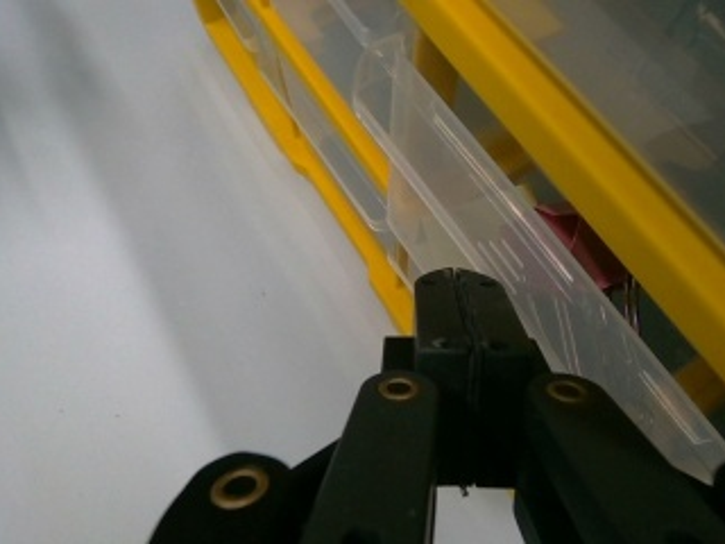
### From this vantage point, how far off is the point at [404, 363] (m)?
0.091

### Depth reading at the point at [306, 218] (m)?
0.326

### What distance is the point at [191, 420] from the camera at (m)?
0.283

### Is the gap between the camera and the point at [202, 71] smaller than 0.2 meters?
No

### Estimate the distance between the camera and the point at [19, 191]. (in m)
0.346

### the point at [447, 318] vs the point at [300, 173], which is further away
point at [300, 173]

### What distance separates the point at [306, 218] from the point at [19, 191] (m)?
0.193

